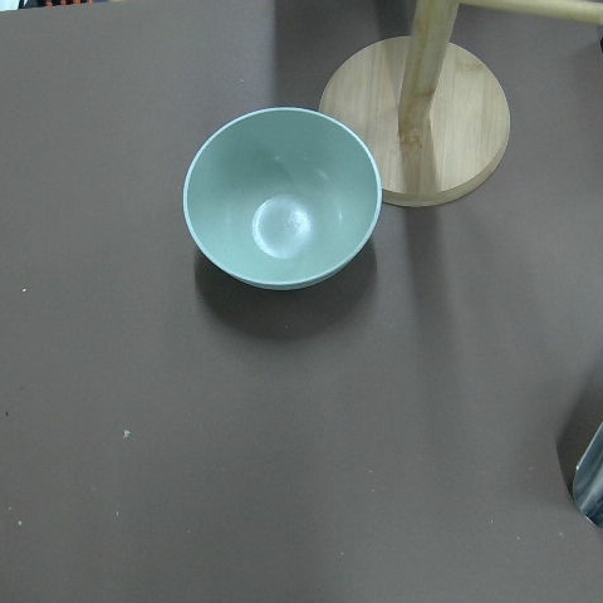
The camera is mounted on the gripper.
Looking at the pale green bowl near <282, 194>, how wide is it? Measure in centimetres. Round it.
About 13 cm.
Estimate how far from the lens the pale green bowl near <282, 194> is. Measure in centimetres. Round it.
About 44 cm.
